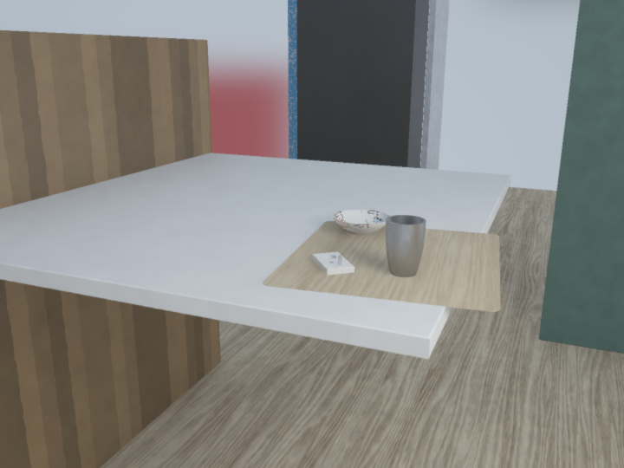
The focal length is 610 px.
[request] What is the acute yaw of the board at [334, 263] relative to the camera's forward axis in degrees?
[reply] 17
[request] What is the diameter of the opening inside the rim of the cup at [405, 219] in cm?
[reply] 4.9
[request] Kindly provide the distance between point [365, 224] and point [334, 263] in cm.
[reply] 15.7
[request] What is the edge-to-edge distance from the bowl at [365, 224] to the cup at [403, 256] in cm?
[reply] 13.9
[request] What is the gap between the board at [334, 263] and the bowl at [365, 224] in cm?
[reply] 9.9
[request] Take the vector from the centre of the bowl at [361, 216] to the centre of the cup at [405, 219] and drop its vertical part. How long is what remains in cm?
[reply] 21.7
